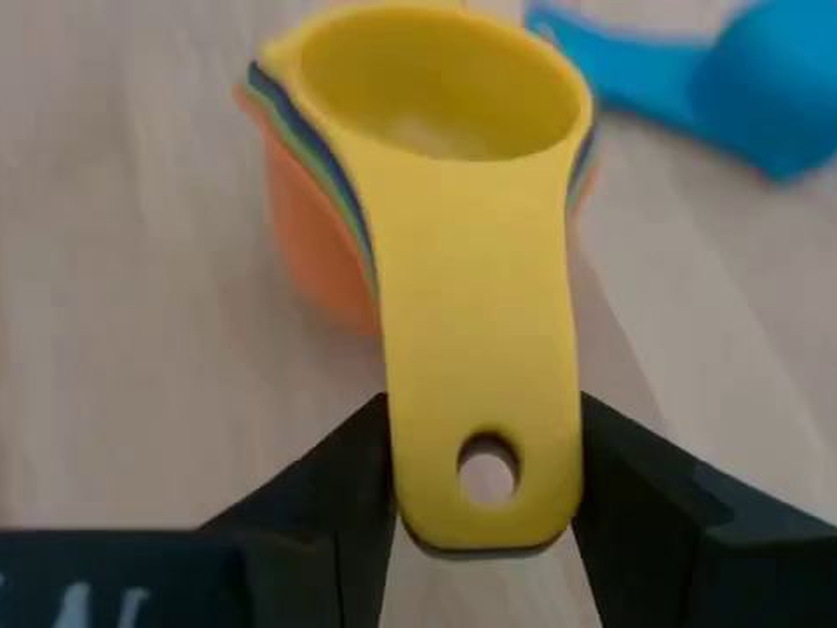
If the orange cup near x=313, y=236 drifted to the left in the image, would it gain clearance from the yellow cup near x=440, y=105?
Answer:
Yes.
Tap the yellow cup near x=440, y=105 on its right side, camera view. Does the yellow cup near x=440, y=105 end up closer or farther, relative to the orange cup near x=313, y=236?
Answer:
Closer.
